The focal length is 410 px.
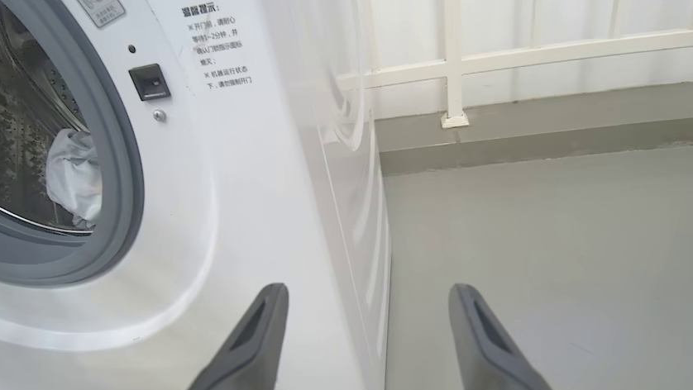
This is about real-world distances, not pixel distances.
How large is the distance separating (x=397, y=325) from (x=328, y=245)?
0.360 meters

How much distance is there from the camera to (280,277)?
1.048 ft

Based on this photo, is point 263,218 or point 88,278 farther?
point 88,278

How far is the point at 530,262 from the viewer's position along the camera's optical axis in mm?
670

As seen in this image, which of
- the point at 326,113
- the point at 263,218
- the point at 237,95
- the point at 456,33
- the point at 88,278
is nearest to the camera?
the point at 237,95

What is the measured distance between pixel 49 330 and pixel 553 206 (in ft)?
2.692

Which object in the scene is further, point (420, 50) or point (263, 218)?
point (420, 50)

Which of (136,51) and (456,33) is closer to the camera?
(136,51)

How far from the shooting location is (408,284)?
68.3cm

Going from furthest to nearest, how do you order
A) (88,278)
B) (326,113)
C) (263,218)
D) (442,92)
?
1. (442,92)
2. (88,278)
3. (326,113)
4. (263,218)

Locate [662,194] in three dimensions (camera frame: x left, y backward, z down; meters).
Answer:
(-0.603, -0.751, -0.002)

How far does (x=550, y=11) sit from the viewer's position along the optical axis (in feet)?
3.050

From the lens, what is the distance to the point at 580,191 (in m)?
0.814

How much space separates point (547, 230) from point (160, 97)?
68.4 centimetres

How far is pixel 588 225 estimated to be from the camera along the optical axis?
0.717 metres

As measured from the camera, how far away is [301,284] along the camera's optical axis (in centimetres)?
32.2

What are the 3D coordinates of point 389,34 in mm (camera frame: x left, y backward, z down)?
(-103, -981, -375)

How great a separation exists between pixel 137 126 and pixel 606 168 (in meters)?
0.908

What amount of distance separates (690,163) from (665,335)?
49.9 cm

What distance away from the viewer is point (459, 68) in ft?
3.219

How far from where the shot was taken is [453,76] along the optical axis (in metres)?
0.991

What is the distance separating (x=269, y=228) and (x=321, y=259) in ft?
0.149

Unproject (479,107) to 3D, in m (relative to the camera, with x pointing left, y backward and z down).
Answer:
(-0.359, -1.108, -0.235)
